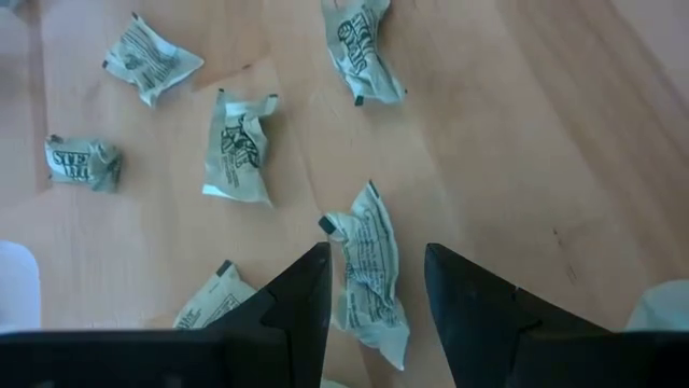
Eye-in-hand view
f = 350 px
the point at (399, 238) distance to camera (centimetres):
12.2
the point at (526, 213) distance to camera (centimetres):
11.2
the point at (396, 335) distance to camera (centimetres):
11.0
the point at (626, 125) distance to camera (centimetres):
10.9
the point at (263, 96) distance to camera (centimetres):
14.9
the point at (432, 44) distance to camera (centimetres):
13.3
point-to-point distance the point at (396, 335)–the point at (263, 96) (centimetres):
10.9
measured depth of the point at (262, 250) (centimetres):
13.5
